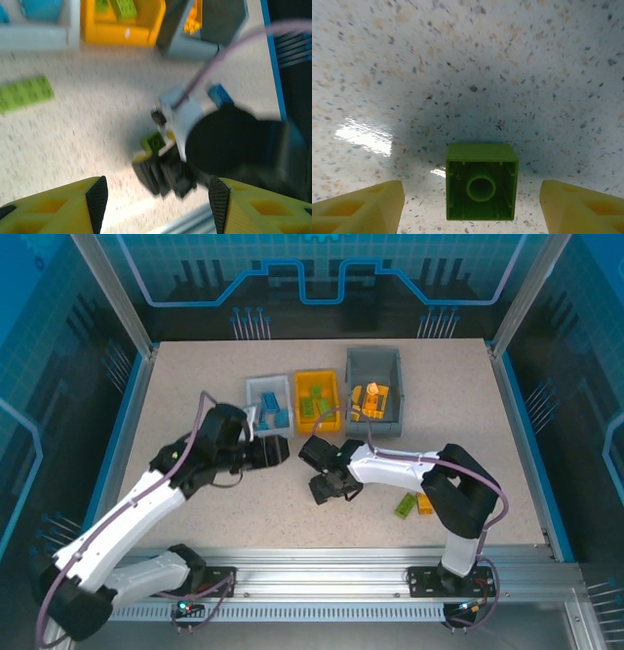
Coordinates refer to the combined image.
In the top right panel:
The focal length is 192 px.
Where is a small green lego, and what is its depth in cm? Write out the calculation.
Pixel: (481, 188)
Edges: (482, 143), (482, 220)
Size in the image = 220 - 143 = 77 px
Real size: about 3.5 cm
Distance = focal length * real size / size in the image = 192 * 3.5 / 77 = 8.7 cm
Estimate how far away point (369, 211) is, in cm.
6.4
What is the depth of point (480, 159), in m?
0.08
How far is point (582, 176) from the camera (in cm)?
10.9
